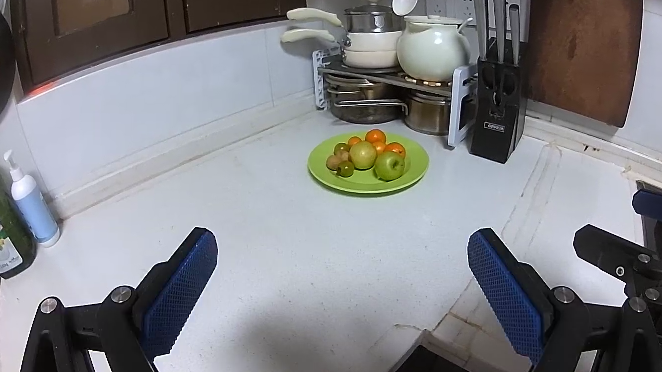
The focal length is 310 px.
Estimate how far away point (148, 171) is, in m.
0.551
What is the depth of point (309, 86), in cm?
84.0
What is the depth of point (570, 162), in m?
0.531
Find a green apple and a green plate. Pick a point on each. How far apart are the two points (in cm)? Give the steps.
Green apple: pixel (388, 167), depth ≈ 49.9 cm
Green plate: pixel (361, 181), depth ≈ 51.9 cm
Offset in the image plane ≈ 5.1 cm
Depth offset = 51.9 - 49.9 = 2.0 cm
Distance = √(offset in the image plane² + depth offset²) = √(5.1² + 2.0²) = 5.5 cm
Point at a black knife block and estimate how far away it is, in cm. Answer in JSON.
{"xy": [501, 103], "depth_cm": 51.8}
